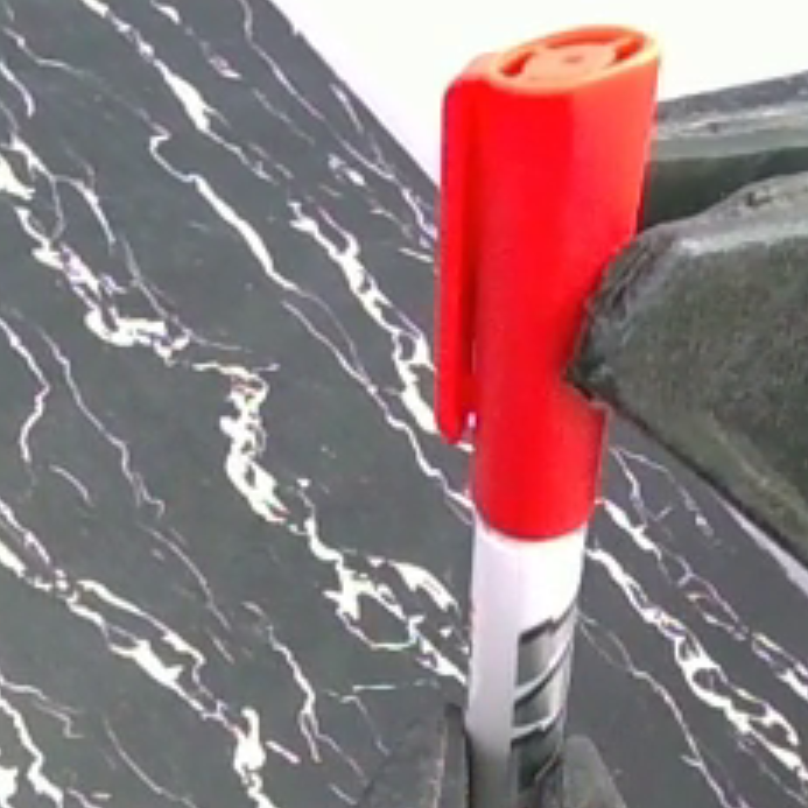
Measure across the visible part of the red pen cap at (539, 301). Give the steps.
Physical size ≈ 3.9 cm
Edge pixels: (526, 537), (554, 37)
Apparent size = √((554 − 526)² + (537 − 37)²) = 501 px
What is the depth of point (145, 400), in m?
0.47
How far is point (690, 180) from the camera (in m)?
0.11
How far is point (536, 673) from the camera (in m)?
0.13
